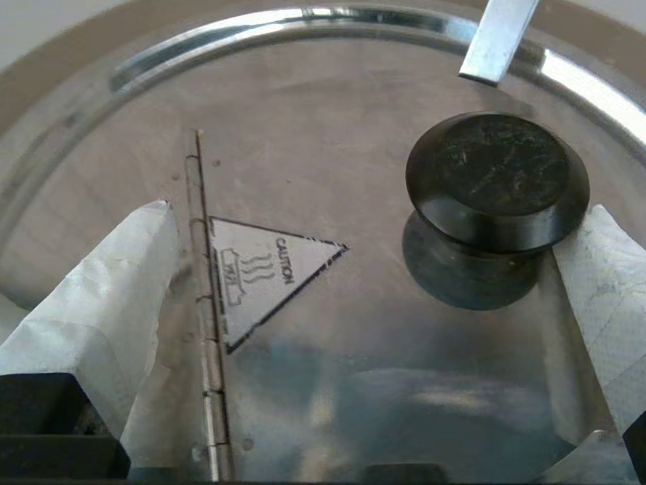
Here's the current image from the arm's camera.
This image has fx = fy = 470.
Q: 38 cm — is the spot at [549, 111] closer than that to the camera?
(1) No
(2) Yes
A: 2
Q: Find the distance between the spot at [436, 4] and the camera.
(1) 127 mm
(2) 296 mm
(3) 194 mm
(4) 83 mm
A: 3
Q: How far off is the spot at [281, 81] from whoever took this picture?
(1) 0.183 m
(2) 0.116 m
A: 1
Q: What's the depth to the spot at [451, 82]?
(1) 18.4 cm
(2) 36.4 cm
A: 1
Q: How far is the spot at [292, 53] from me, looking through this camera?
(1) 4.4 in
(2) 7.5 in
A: 2
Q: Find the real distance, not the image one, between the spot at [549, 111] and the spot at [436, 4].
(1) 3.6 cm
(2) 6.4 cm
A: 2
